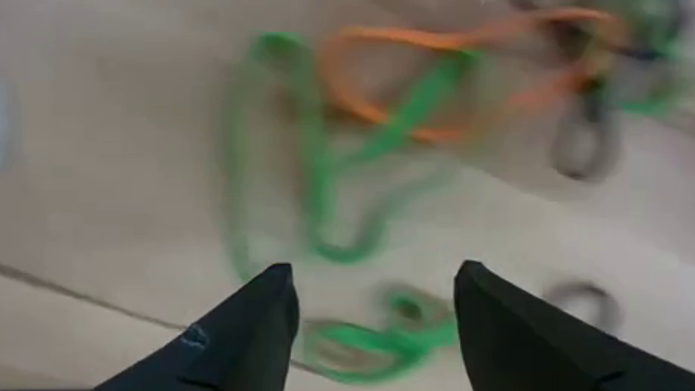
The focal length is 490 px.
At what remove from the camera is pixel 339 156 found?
0.494 ft

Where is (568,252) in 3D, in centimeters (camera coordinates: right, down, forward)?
(7.5, 1.9, 16.9)

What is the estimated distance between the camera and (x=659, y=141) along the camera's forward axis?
0.525 ft

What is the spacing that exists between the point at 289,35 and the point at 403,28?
0.032m

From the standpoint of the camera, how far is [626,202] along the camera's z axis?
0.165 metres

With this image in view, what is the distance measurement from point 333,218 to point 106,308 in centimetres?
8.0

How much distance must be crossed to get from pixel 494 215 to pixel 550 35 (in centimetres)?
5.7

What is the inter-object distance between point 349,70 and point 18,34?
0.295ft

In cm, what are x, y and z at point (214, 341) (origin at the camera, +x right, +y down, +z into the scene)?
(-1.9, 2.1, 6.9)

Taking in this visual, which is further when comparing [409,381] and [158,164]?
[409,381]

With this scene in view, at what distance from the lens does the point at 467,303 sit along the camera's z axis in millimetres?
98

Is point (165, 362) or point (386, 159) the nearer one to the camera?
point (165, 362)

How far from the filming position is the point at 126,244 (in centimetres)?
15.2

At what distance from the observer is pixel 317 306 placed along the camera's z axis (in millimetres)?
165

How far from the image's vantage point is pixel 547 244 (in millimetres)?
167

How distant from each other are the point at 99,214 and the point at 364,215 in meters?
0.081

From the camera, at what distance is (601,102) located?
6.04 inches

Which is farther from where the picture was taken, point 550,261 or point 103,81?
point 550,261

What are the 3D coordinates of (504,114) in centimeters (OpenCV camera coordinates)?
(4.8, -2.5, 15.2)

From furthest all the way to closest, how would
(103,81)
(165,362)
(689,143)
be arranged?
(689,143), (103,81), (165,362)

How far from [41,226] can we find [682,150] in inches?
8.03

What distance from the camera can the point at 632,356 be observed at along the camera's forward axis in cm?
6.7

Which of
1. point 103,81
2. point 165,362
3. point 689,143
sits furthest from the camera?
point 689,143
